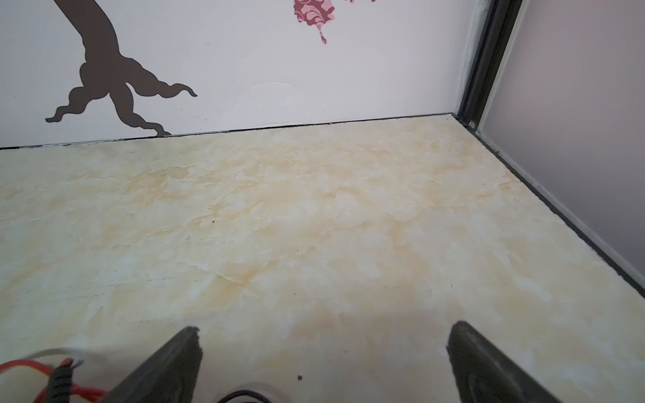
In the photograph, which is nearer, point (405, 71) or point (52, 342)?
point (52, 342)

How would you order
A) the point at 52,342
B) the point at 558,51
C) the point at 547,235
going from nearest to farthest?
the point at 52,342 < the point at 547,235 < the point at 558,51

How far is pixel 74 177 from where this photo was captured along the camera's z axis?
0.349 m

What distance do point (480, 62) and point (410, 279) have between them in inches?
15.19

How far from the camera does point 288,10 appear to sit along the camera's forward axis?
378mm

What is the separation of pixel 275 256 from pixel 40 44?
479 millimetres

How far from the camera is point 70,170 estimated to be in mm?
361

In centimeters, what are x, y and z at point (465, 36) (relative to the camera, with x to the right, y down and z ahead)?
(23.8, -25.8, 41.7)

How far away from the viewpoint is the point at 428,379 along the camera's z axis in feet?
0.557

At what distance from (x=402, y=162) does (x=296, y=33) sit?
25.3 centimetres

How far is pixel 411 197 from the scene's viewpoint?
0.960ft

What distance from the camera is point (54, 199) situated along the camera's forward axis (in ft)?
1.039

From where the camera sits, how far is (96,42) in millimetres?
380

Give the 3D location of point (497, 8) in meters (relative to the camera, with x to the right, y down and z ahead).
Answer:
(0.259, -0.266, 0.367)

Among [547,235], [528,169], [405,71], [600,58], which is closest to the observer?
[547,235]

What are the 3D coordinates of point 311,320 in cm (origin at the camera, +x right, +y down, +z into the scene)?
(-0.9, 8.5, 20.0)

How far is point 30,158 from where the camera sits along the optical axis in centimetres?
38.8

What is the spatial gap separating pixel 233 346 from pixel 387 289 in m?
0.124

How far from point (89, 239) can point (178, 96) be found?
0.263 metres

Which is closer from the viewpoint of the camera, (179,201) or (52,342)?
(52,342)

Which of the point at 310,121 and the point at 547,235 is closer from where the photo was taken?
the point at 547,235

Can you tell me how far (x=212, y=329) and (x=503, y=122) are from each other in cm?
48.3

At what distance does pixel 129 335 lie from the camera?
199 millimetres
